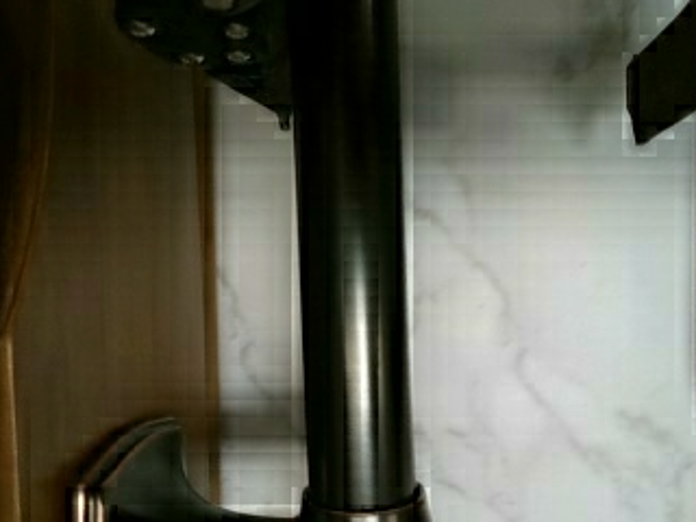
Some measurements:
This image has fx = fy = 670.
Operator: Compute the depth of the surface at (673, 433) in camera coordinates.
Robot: The depth is 20.1 cm.
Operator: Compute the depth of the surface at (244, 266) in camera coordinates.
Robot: The depth is 21.0 cm.
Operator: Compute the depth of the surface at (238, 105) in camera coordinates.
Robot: The depth is 20.9 cm.
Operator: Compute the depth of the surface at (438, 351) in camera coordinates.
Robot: The depth is 20.7 cm.
